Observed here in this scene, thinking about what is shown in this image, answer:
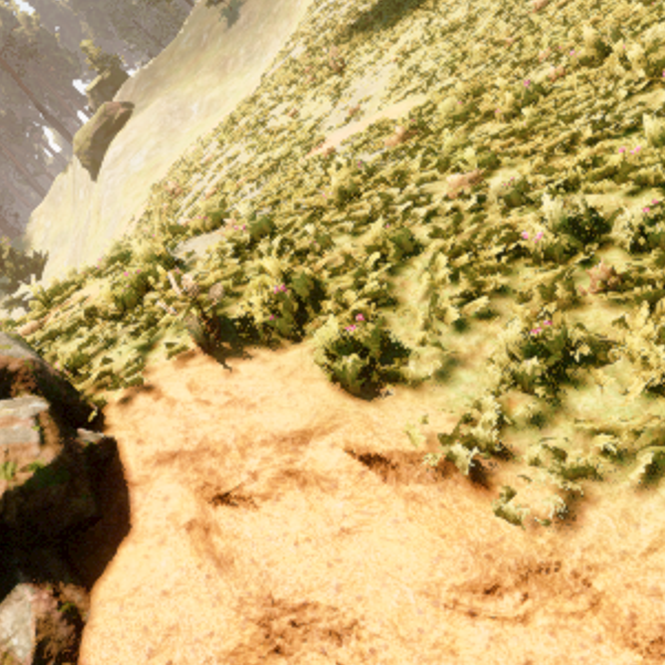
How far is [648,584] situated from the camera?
458cm

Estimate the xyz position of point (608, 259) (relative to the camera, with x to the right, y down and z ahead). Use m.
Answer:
(2.31, -0.62, 6.77)

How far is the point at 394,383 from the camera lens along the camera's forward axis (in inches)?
240

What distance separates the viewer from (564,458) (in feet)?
17.4

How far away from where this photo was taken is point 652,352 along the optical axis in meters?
5.69

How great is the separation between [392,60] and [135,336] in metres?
15.1

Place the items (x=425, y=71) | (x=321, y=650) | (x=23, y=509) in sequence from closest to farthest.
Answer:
(x=321, y=650) < (x=23, y=509) < (x=425, y=71)

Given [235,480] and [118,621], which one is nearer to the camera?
[118,621]

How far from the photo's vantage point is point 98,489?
5.57m

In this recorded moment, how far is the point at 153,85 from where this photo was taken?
173ft

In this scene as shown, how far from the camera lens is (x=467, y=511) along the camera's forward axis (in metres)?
5.14

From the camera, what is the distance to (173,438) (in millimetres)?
5902

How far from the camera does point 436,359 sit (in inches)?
246

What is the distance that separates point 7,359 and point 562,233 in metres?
5.13

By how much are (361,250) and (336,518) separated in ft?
10.8

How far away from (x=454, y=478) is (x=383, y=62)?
1745 centimetres

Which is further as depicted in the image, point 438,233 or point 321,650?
point 438,233

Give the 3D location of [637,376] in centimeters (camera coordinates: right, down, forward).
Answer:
(212, 33, 562)

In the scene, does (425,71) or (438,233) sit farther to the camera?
(425,71)

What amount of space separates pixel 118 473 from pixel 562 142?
6.35 m

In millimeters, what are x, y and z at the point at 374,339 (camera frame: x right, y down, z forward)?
(302, 62, 6200)

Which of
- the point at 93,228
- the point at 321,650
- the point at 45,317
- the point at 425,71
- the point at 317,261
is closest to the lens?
the point at 321,650

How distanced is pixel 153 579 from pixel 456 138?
7.58 meters
